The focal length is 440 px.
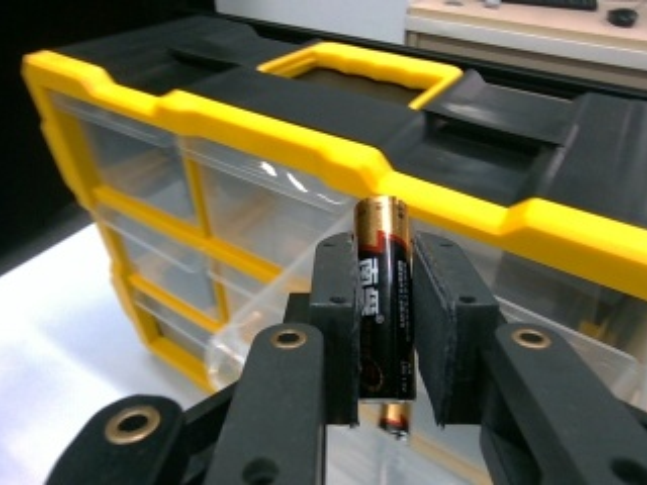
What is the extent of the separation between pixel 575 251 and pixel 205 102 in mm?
186

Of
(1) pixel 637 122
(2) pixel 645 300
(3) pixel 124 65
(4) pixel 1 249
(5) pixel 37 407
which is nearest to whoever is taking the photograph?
(2) pixel 645 300

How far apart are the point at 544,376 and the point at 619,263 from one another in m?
0.105

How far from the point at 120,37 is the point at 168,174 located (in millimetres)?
119

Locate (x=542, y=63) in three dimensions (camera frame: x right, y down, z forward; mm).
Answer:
(595, -486, 1154)

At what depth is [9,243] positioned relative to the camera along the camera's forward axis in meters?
1.363

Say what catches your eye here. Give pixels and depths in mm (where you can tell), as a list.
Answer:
- battery [383, 294]: 107 mm
- pulled-out drawer [263, 324]

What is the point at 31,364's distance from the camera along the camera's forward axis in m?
0.485

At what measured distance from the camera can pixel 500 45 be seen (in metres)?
1.188

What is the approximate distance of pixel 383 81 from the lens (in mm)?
297

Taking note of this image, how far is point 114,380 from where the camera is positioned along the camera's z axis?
466 mm

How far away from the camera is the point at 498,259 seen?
0.177 metres

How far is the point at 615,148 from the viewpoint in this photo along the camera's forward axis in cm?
19.0

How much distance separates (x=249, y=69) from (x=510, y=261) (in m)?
0.190

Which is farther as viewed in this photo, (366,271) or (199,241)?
(199,241)

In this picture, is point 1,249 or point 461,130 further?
point 1,249

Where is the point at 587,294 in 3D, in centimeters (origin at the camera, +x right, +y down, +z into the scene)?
(10.3, 2.0, 16.6)

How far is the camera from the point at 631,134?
0.660ft
